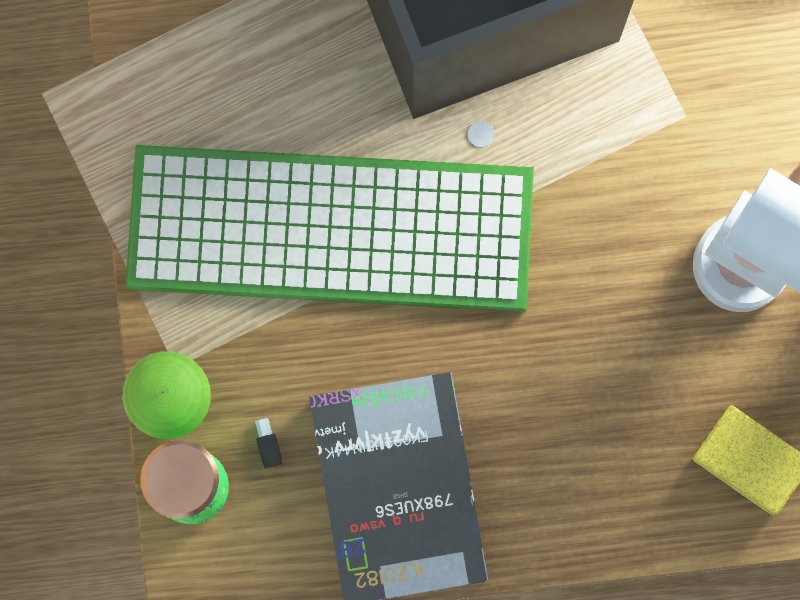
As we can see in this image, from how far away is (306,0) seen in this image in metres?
2.276

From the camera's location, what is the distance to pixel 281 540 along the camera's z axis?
2.213m

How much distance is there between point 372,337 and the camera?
2.236 metres

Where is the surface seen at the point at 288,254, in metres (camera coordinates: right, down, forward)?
(-0.099, -0.041, 2.229)

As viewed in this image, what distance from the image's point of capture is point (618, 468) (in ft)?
7.283

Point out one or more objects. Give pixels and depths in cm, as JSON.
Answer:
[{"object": "can", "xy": [184, 482], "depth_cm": 209.8}, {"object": "sponge", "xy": [750, 460], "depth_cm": 218.6}]

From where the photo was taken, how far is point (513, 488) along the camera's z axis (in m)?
2.218

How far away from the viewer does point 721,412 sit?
2226mm

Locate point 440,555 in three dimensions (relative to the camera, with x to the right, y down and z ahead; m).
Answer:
(0.035, 0.222, 2.177)

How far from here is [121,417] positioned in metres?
2.892

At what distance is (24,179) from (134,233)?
727 millimetres

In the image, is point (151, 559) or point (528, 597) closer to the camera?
point (151, 559)

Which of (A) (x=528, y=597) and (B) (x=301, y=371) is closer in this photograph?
(B) (x=301, y=371)

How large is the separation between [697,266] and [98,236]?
938 mm

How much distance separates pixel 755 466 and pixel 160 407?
520 mm

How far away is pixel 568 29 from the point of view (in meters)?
2.135

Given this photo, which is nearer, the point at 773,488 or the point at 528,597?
the point at 773,488

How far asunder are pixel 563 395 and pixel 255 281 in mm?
292
